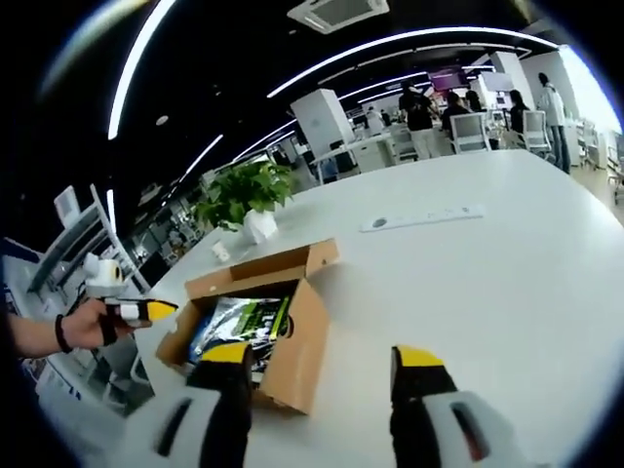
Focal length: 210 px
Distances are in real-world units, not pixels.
The direct distance between the spot at (x=357, y=133) and the spot at (x=430, y=120) works out to 119.0 inches.
The spot at (x=269, y=412) sits 7.7 inches from the camera.
Between the spot at (x=357, y=133) and the spot at (x=464, y=199), the lens is nearest to the spot at (x=464, y=199).
